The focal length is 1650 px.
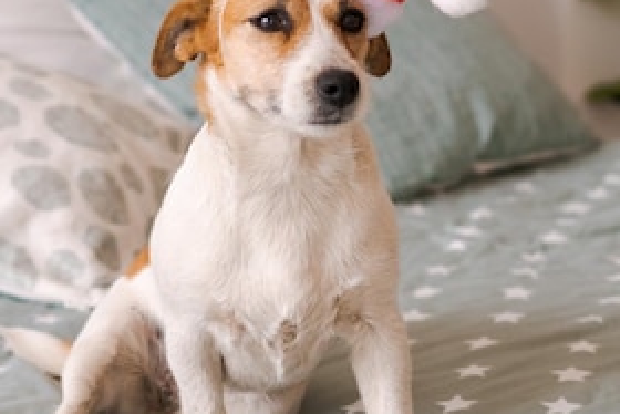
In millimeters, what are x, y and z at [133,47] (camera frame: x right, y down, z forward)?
(-233, -211, 2183)

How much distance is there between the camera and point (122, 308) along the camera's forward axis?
4.72ft

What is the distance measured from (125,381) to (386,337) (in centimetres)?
27

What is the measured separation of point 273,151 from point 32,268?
0.60 m

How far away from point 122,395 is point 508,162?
0.94 metres

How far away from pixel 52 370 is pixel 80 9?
2.65ft

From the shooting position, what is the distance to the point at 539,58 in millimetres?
2991

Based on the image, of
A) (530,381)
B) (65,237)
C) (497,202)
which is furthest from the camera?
(497,202)

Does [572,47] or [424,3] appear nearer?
[424,3]

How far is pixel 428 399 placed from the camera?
1.47 meters

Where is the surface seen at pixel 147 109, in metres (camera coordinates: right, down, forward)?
(-0.21, -0.12, 2.10)

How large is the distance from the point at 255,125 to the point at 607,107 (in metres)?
1.83

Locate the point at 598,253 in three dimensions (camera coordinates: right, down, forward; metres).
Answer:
(0.34, 0.05, 1.92)

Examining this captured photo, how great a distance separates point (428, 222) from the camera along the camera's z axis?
2.05m

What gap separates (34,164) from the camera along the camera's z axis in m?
1.86

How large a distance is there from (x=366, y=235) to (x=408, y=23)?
3.34 feet

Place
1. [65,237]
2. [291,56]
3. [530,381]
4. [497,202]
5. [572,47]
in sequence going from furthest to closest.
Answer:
[572,47] → [497,202] → [65,237] → [530,381] → [291,56]

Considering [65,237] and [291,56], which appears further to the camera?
[65,237]

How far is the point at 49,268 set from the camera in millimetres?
1793

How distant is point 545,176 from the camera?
2258mm

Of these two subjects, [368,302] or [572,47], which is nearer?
[368,302]

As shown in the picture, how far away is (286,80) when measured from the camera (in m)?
1.20

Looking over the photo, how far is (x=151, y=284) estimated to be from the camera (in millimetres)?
1412
